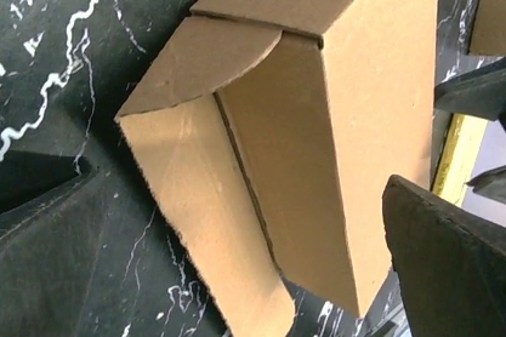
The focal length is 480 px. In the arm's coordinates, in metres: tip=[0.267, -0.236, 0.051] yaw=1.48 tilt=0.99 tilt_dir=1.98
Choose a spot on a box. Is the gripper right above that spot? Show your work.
Box: pixel (271, 121)
Spot straight below the gripper: (178, 157)
Error right in the picture ≈ 0.027 m
Error up in the picture ≈ 0.010 m
Picture right, in the arm's axes = (cos(yaw), sin(yaw)) = (cos(1.48), sin(1.48)) = (0.091, 0.996)
Picture up, in the arm's axes = (-sin(yaw), cos(yaw)) = (-0.996, 0.091)
Move = error right × picture right + error up × picture up = 0.027 × (0.091, 0.996) + 0.010 × (-0.996, 0.091) = (-0.008, 0.028) m
New position = tip + move = (0.267, -0.236) + (-0.008, 0.028) = (0.259, -0.208) m
Length of the move = √((-0.008)² + 0.028²) = 0.029 m
Lined up (within 0.02 m)? 0.029 ≥ 0.02, so no
